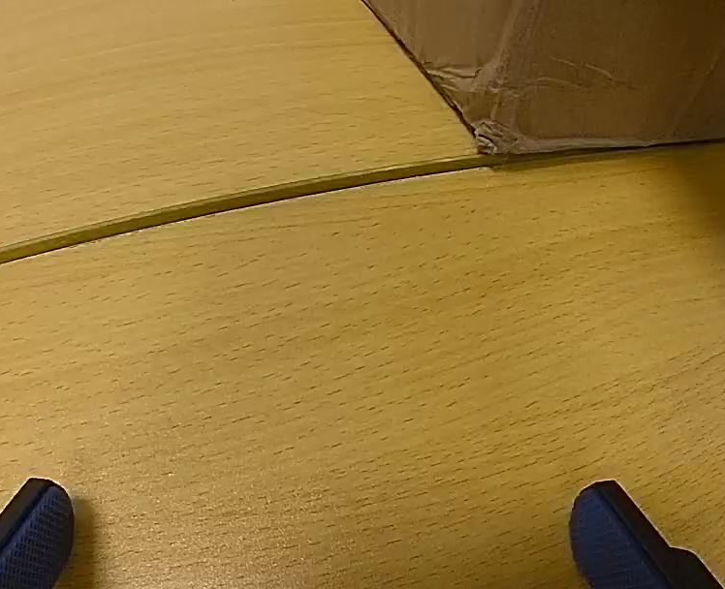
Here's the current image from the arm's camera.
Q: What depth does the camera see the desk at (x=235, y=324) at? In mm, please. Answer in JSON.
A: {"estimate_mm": 145}
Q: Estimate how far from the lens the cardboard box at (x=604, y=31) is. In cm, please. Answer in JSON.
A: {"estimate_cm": 15.2}
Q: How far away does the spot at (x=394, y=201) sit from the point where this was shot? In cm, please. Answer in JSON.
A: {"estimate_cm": 17.5}
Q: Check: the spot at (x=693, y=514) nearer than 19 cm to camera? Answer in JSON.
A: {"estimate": true}
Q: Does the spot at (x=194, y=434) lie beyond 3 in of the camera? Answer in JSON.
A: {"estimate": true}
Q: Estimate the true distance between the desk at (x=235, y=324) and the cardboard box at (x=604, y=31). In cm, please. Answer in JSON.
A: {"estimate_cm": 13.3}
